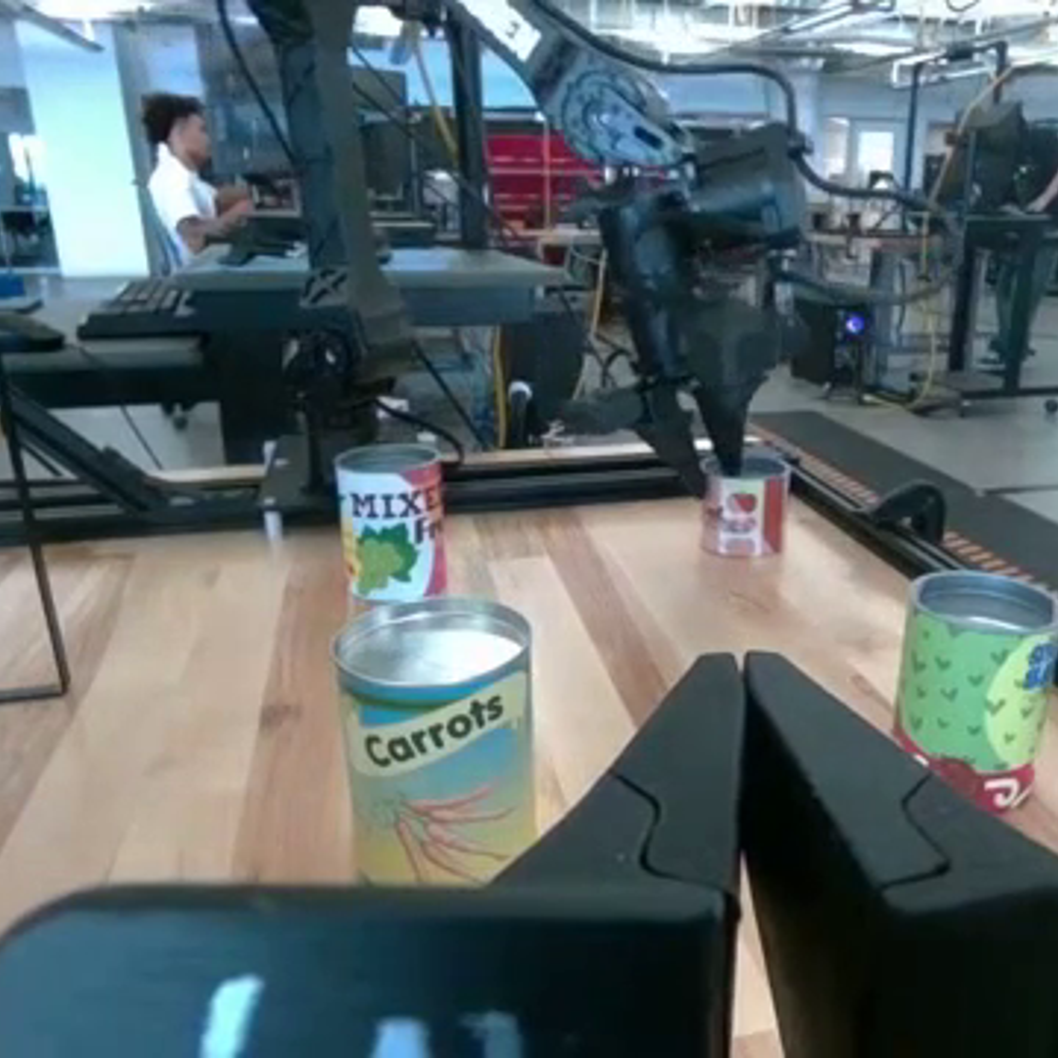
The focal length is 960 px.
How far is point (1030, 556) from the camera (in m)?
3.22
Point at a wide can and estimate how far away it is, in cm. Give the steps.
Pixel: (430, 656)
Edges: (348, 744), (530, 738)
Size in the image = √((530 - 348)² + (744 - 738)²) = 182 px
Real size ≈ 5.9 cm
Distance = focal length · real size / size in the image = 960 · 5.9 / 182 = 31.1 cm
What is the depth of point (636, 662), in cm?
52.7
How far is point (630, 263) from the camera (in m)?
0.61
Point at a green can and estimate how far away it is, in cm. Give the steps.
Pixel: (983, 627)
Edges: (900, 674), (1047, 703)
Size in the image = √((1047 - 900)² + (703 - 674)²) = 150 px
Real size ≈ 5.9 cm
Distance = focal length · real size / size in the image = 960 · 5.9 / 150 = 37.8 cm
